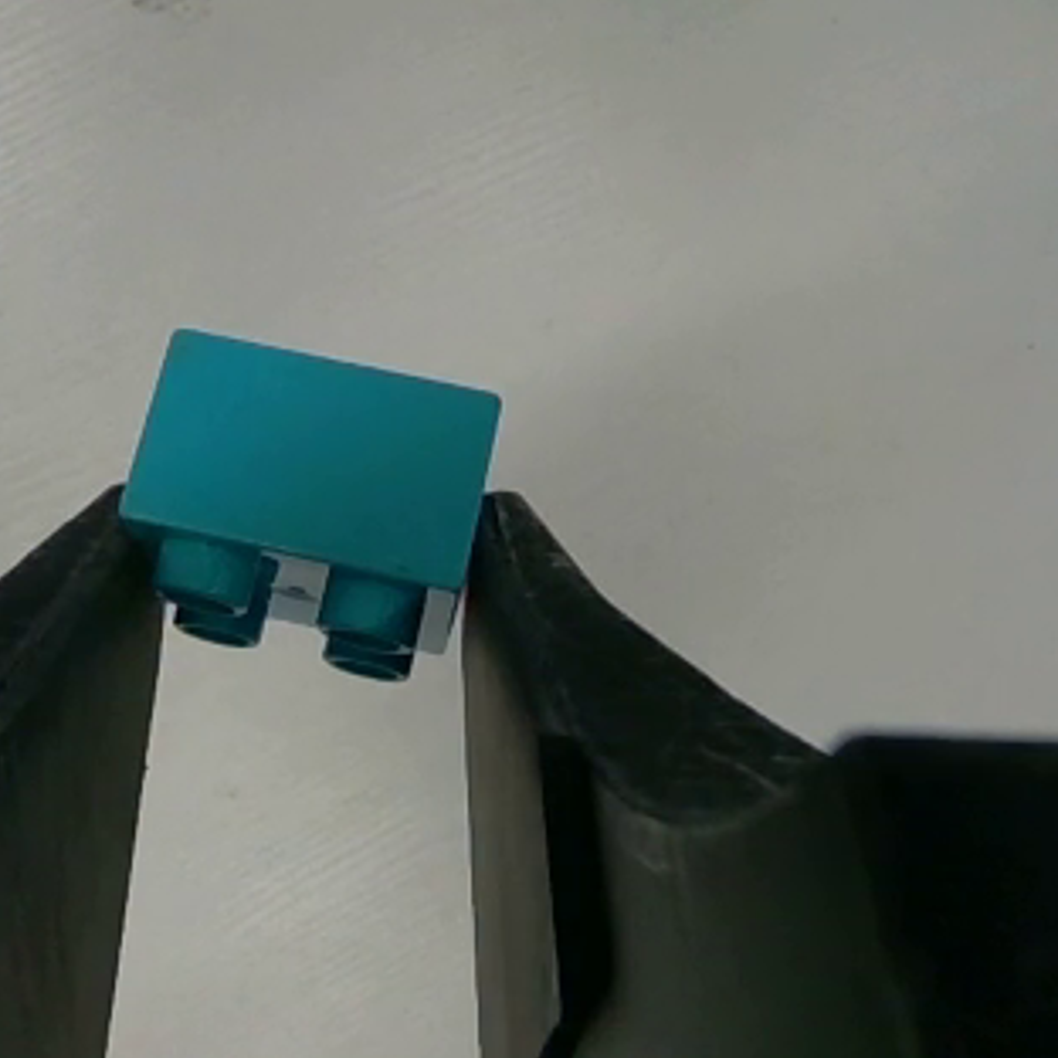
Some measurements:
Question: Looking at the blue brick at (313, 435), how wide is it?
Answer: About 31 millimetres.

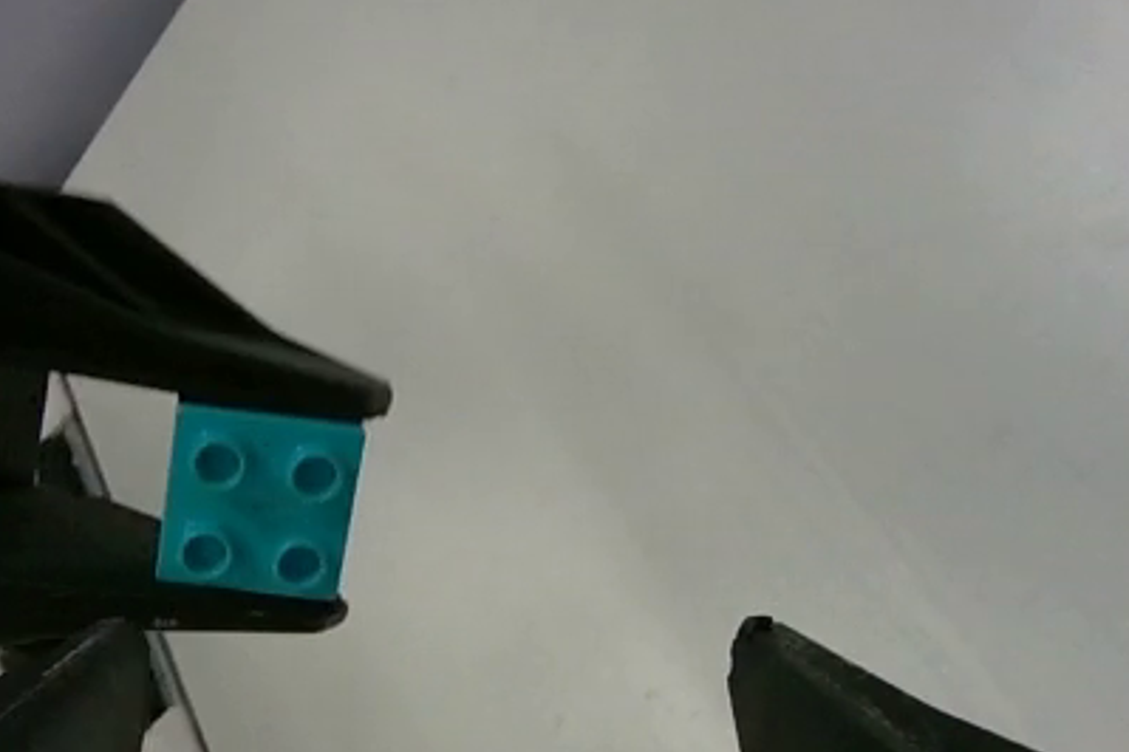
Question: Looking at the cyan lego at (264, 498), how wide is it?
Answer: About 32 millimetres.

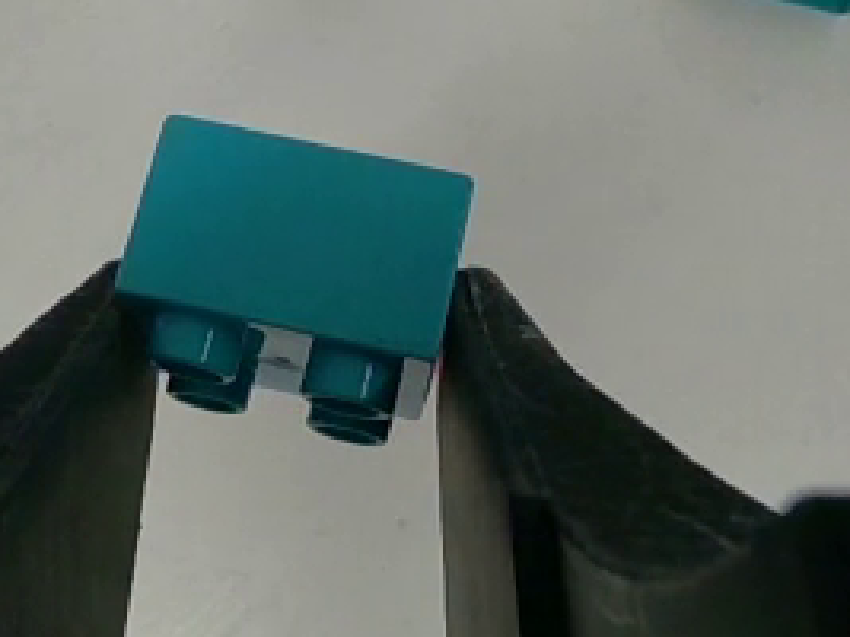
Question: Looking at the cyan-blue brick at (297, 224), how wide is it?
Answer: About 31 millimetres.

